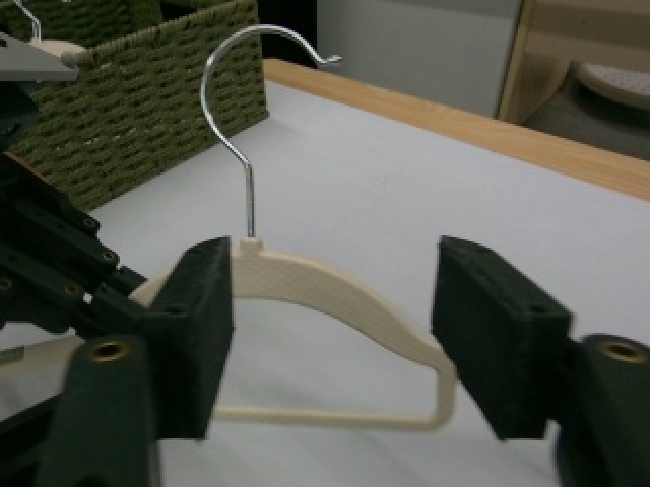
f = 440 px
Quick one: the surface at (413, 86) or the basket at (149, 70), which is farther out from the camera?
The surface at (413, 86)
Tell me how far into the scene the surface at (588, 400) sits, measured from the camera.
65mm
If I drew a straight line from the surface at (588, 400) to the basket at (149, 70), how long would it be?
376mm
Can you tell how far the surface at (84, 57) is from the camera?
308mm
